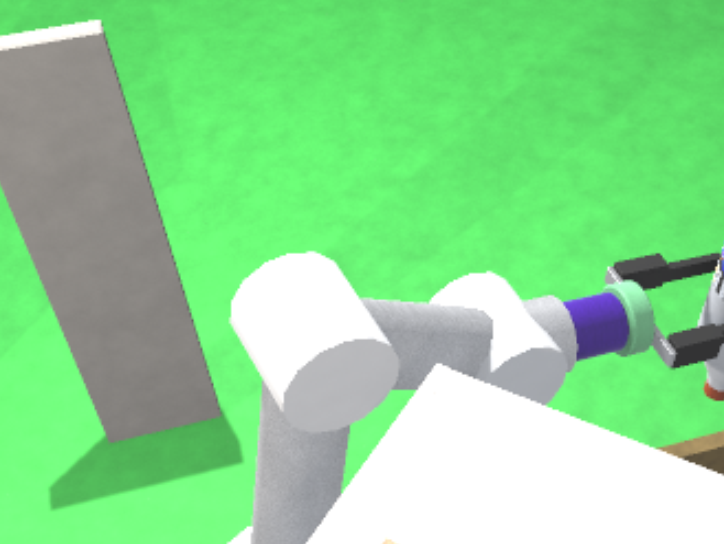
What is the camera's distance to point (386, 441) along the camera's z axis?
923 millimetres

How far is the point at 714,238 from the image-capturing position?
2.864 metres

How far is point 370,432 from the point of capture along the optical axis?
102.33 inches

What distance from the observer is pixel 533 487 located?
882 millimetres

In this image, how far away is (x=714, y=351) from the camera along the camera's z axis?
126.0 centimetres

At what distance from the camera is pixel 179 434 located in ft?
8.696

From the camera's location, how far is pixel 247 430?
2.639 metres

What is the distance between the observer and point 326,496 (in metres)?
1.168

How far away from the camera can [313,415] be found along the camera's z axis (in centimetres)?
106.1
